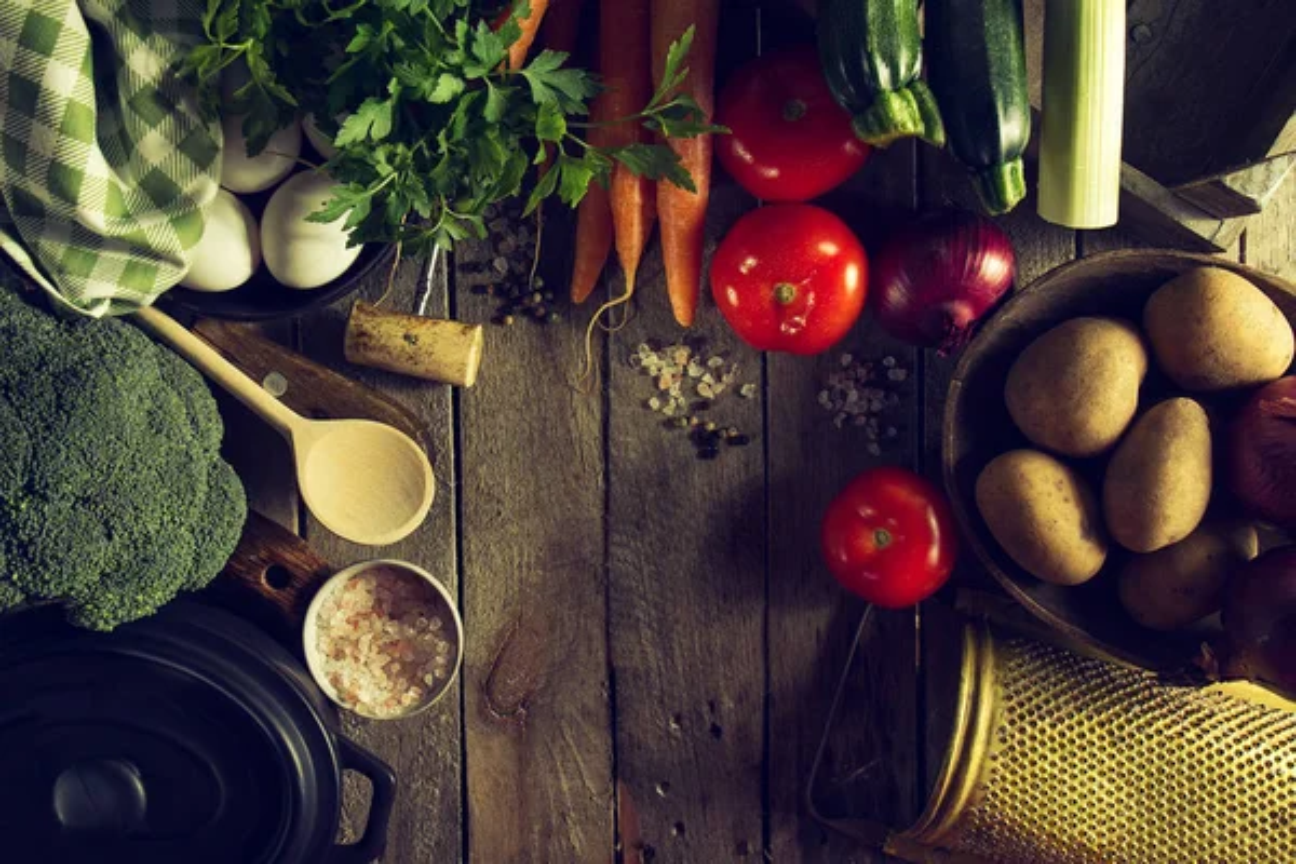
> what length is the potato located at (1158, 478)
68mm
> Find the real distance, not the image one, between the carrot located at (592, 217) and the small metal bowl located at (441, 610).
196mm
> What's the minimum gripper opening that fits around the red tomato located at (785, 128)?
66mm
